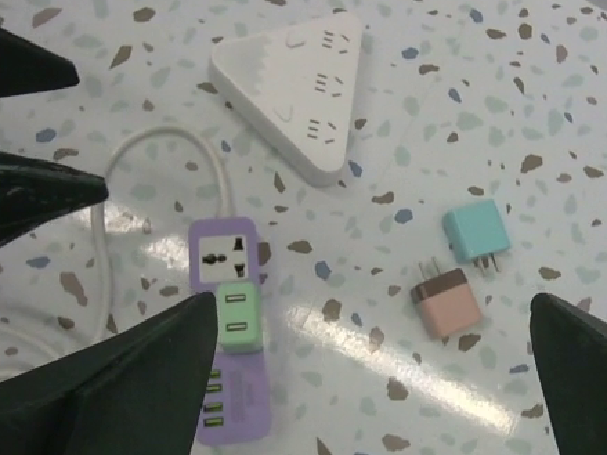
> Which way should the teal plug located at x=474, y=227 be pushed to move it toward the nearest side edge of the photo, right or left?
right
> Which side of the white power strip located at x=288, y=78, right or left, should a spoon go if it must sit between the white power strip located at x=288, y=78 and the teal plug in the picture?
right
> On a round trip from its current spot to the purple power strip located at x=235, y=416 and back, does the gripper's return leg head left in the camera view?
no
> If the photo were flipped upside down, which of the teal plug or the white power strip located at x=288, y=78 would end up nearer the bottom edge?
the white power strip
